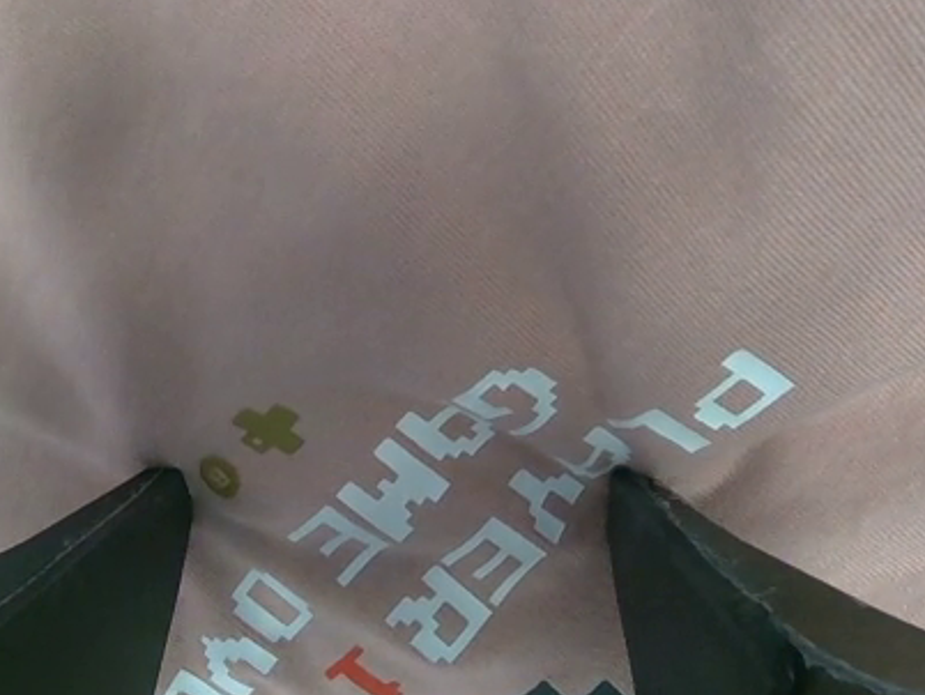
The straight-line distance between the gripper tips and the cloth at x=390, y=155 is 59 millimetres.
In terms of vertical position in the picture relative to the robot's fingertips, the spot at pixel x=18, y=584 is further down.
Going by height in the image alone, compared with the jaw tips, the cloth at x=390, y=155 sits higher.
